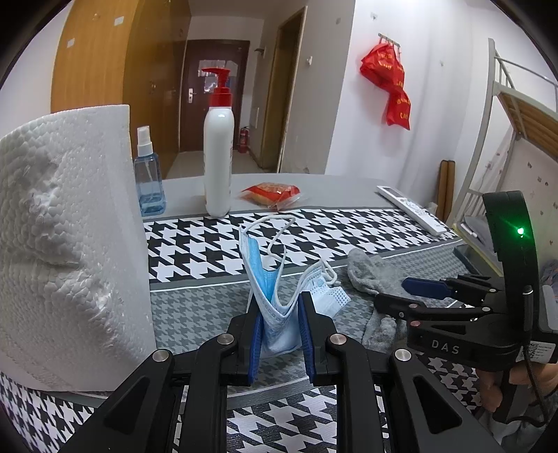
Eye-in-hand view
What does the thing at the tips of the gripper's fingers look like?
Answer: A crumpled white and light-blue item with thin white loops
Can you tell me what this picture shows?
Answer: Black gripper fingers reach over a table with a black-and-white checked pattern, where there are soft fabric-like items, bottles and a second black device held by a hand, with doors in the background.
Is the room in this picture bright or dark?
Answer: Bright and evenly lit
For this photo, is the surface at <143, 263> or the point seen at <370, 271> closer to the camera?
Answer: The surface at <143, 263>.
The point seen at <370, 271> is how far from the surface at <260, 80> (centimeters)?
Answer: Approx. 329.5 cm.
